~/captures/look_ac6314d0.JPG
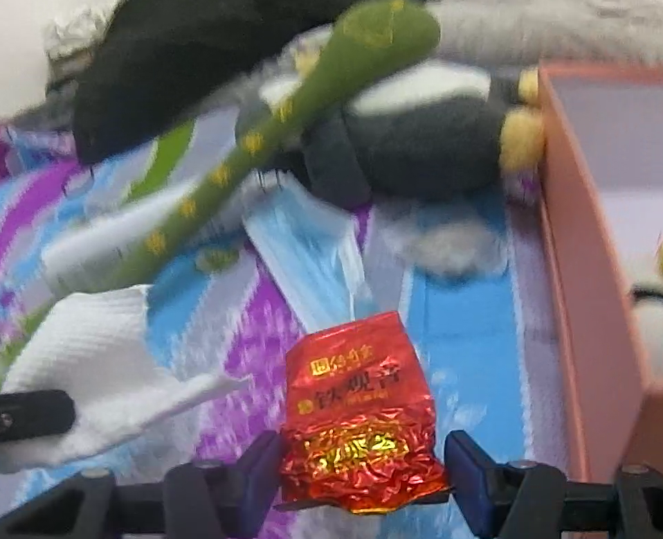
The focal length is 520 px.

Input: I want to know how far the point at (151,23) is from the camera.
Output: 643 mm
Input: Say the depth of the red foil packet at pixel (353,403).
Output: 152 mm
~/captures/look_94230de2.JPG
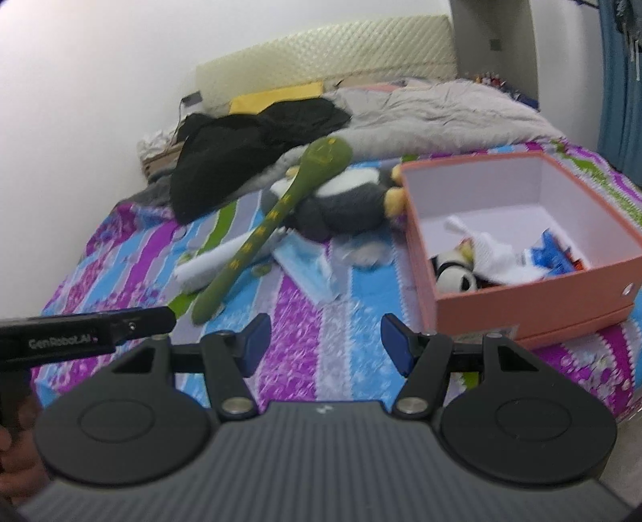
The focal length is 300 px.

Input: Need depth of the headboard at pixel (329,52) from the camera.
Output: 1667 mm
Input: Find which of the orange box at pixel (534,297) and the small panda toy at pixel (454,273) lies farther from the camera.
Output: the small panda toy
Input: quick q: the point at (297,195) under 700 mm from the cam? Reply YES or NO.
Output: YES
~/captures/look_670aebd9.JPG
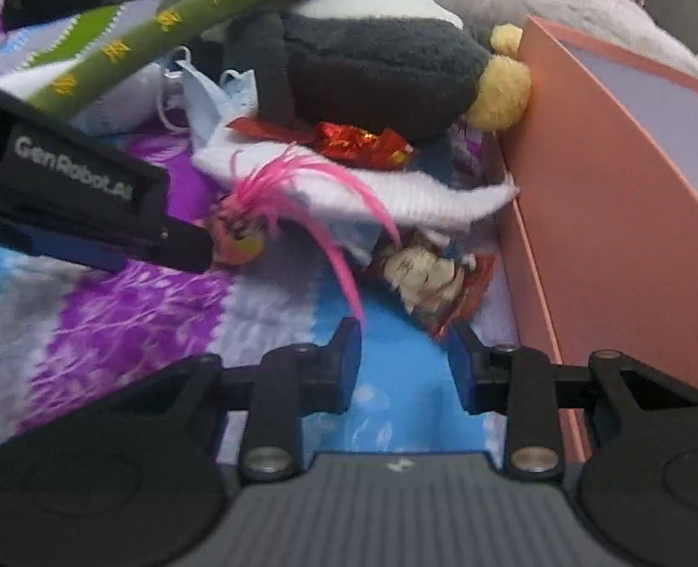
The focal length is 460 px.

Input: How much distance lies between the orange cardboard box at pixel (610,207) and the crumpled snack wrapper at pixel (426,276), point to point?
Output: 87 mm
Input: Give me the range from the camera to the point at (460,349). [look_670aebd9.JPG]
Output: 114 mm
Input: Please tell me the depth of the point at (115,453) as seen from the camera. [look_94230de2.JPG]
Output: 34 mm
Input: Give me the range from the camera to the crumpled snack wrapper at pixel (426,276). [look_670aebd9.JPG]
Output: 204 mm
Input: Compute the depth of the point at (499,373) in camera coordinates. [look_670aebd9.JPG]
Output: 98 mm
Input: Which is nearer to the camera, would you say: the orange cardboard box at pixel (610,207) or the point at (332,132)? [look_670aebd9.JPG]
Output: the orange cardboard box at pixel (610,207)
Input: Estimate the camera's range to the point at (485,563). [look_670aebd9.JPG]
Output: 42 mm
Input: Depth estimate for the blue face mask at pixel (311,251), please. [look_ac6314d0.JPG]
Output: 408 mm
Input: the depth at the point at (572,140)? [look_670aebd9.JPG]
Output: 181 mm
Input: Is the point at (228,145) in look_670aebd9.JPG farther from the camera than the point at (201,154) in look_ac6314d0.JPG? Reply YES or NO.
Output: NO
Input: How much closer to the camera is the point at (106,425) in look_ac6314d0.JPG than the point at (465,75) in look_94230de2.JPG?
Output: 1487 mm
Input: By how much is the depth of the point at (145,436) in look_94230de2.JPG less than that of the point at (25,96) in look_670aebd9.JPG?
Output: 187 mm
